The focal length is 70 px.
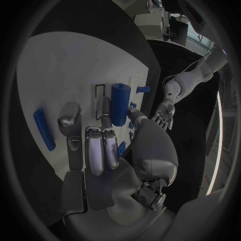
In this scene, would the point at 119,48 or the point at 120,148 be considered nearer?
the point at 119,48

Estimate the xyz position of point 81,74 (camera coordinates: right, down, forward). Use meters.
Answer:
(-0.057, -0.056, 0.085)

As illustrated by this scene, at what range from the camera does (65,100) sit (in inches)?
3.08

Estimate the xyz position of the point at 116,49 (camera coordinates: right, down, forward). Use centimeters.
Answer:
(-0.5, -12.1, 11.4)

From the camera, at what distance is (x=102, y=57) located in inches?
3.91

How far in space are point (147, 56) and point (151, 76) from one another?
0.138 meters

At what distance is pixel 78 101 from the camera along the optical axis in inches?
3.78

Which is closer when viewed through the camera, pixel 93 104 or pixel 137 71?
pixel 93 104

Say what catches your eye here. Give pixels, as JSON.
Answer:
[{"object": "cylinder", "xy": [119, 103]}, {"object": "blue bar", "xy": [44, 129]}]

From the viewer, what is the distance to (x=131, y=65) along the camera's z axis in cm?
16.9

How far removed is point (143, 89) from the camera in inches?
8.27

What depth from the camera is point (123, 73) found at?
0.154m

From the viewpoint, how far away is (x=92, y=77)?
0.333ft

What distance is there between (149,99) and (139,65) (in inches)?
11.75

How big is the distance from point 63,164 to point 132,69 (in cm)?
25.2

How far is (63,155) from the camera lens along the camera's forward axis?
0.326 feet

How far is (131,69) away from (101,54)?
4.17 inches

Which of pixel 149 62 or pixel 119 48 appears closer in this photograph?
pixel 119 48
